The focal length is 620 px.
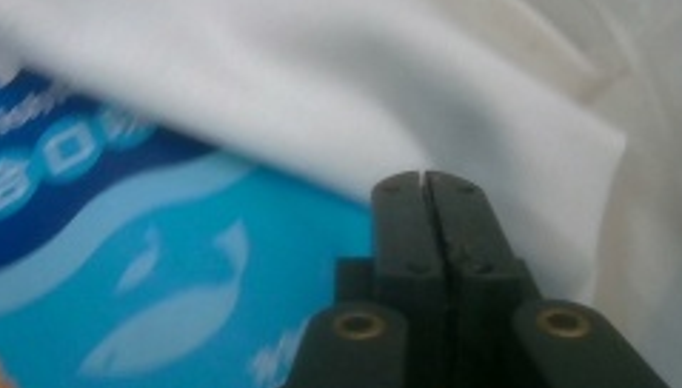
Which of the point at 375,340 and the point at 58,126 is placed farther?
the point at 58,126

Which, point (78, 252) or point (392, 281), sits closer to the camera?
point (392, 281)

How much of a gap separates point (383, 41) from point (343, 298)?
7.4 cm

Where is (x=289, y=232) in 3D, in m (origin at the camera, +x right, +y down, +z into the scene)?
(-0.011, 0.009, 0.141)

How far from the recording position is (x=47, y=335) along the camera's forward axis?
12.8 centimetres

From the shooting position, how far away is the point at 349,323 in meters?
0.07

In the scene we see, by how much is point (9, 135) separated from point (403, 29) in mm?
96

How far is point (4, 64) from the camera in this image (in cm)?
15.9

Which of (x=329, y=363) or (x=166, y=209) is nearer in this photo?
(x=329, y=363)

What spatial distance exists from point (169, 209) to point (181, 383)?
0.127 ft

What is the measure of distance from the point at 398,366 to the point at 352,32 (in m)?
0.09

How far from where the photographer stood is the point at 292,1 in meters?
0.14

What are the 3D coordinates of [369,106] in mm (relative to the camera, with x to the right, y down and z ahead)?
(7, -20, 140)

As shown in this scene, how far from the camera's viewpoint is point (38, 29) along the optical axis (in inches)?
5.65

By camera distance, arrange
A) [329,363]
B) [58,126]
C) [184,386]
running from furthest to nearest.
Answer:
1. [58,126]
2. [184,386]
3. [329,363]

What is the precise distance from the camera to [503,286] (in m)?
0.07

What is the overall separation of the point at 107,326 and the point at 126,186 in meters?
0.03

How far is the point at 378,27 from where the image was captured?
13.8 centimetres

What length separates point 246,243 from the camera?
0.14 meters

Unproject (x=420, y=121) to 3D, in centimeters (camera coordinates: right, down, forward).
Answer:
(1.9, -1.7, 14.3)

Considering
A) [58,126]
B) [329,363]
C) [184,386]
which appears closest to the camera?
[329,363]

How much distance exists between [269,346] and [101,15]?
8.5 cm

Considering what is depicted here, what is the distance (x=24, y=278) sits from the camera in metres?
0.13
